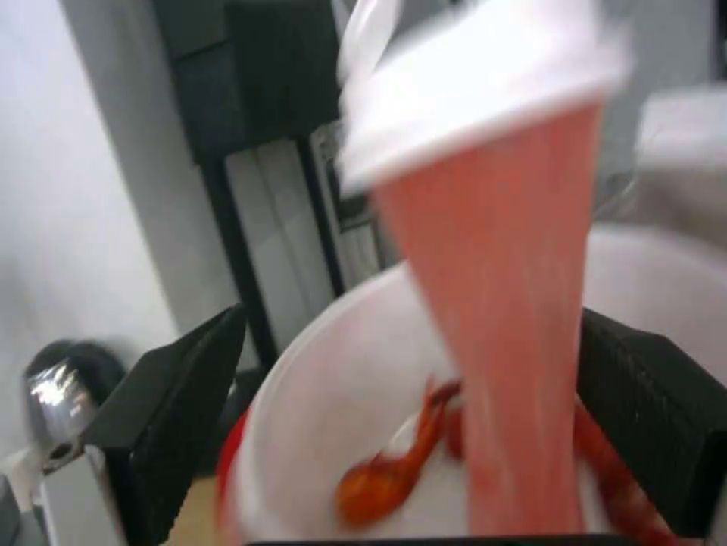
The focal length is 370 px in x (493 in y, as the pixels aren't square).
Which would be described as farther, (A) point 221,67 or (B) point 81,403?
(B) point 81,403

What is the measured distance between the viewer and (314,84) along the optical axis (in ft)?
3.402

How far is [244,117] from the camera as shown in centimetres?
68.1

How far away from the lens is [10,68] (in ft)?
2.145

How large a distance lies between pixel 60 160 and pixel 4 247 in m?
0.249

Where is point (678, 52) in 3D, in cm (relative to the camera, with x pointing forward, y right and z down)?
(64.2, 54.3, -29.9)

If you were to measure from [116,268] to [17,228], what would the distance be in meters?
0.237

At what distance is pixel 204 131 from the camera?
590 mm

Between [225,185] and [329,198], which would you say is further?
[329,198]

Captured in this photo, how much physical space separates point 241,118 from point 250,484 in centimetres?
60.6

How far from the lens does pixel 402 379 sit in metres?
0.255

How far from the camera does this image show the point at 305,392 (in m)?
0.233

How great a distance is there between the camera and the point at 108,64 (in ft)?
2.183

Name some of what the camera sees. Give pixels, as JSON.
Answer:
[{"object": "red drink cup", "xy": [508, 318]}]

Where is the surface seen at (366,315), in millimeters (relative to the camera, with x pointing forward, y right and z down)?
(255, 0, 19)

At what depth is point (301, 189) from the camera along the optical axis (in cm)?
121.7

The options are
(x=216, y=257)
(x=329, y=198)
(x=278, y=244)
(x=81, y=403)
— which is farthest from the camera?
(x=329, y=198)

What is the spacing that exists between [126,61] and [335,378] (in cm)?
72.9
